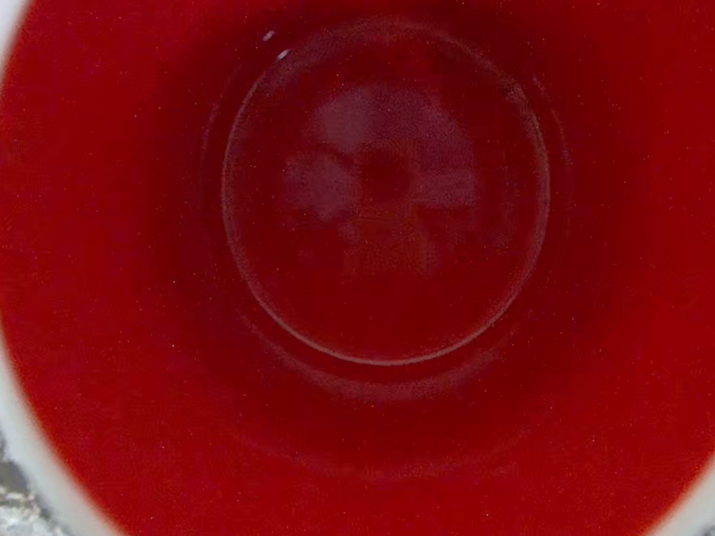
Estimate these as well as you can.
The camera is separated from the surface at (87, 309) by 0.07 m.
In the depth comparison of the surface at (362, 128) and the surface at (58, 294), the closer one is the surface at (58, 294).
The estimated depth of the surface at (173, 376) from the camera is 0.08 m.
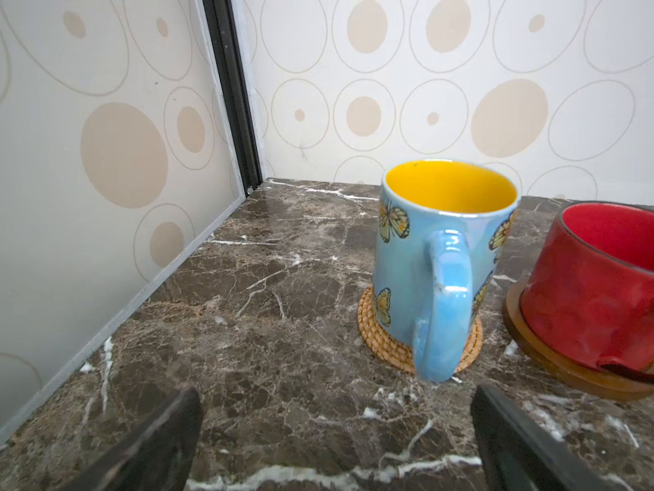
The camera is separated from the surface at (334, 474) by 0.16 m.
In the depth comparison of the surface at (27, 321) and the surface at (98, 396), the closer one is the surface at (98, 396).
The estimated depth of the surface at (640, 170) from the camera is 0.40 m.
